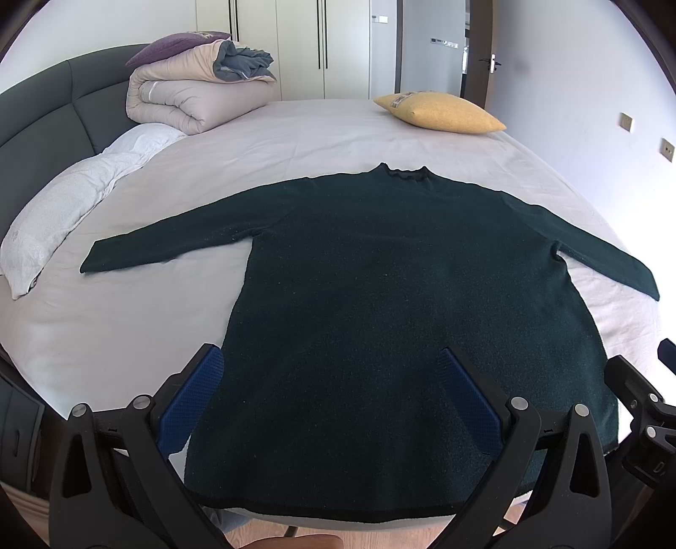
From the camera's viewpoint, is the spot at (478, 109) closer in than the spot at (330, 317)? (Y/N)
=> N
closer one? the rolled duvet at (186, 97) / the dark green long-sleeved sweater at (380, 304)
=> dark green long-sleeved sweater
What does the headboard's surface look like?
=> It is smooth and dark grey, with seams dividing it into panels.
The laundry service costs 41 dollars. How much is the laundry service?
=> The laundry service costs 41 dollars.
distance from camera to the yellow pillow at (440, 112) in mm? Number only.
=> 776
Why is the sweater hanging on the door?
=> The sweater isn't hanging on the door; it is spread out flat on the bed.
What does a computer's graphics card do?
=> It processes images and video so they can be shown on a display.
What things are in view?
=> A bed with a sweater, pillows and folded bedding on it, a headboard, cabinets, a door and black gripper arms are in view.
